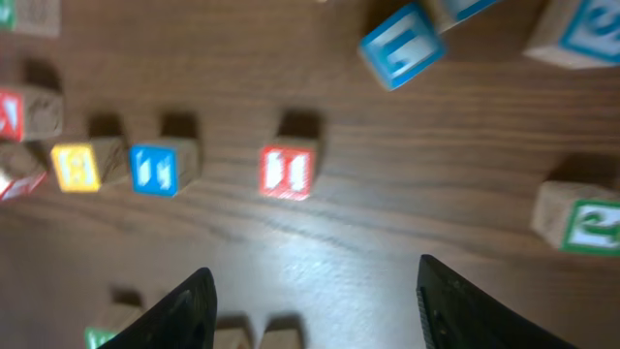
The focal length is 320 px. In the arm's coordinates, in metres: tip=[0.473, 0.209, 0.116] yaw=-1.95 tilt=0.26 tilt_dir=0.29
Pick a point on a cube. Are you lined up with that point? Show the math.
Cube: at (401, 47)
Going straight down, the gripper lands at: (337, 186)
Gap right in the image ~ 0.032 m
Gap up in the image ~ 0.081 m
Image right, in the arm's axes = (cos(yaw), sin(yaw)) = (cos(-1.95), sin(-1.95)) = (-0.370, -0.929)
Image up, in the arm's axes = (-sin(yaw), cos(yaw)) = (0.929, -0.370)
Move = gap right * image right + gap up * image up = 0.032 * (-0.370, -0.929) + 0.081 * (0.929, -0.370) = (0.063, -0.060) m
Target = tip + move = (0.473, 0.209) + (0.063, -0.060) = (0.536, 0.149) m
Distance to move = sqrt(0.063**2 + (-0.060)**2) = 0.087 m
Lined up (within 0.02 m)? 0.087 >= 0.02, so no
